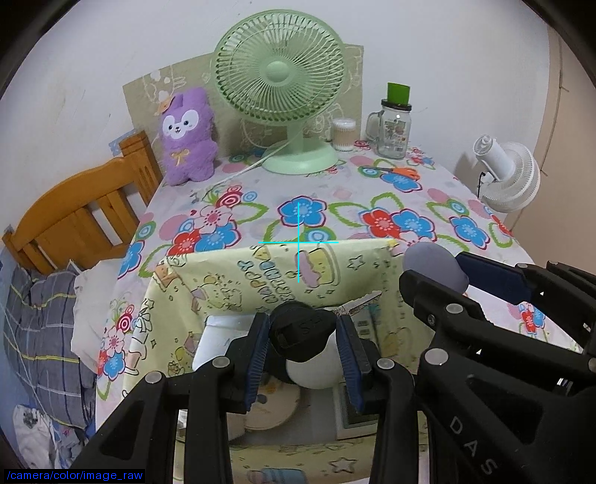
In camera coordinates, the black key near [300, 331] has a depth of 120 millimeters.
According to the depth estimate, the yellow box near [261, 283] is 186 millimeters from the camera.
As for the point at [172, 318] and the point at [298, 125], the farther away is the point at [298, 125].
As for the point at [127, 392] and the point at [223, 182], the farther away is the point at [223, 182].
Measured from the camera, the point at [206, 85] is 378 millimeters away.
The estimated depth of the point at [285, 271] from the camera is 180 millimeters.
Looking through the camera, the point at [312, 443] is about 143 millimeters away.
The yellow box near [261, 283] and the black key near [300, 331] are 76 millimeters apart.
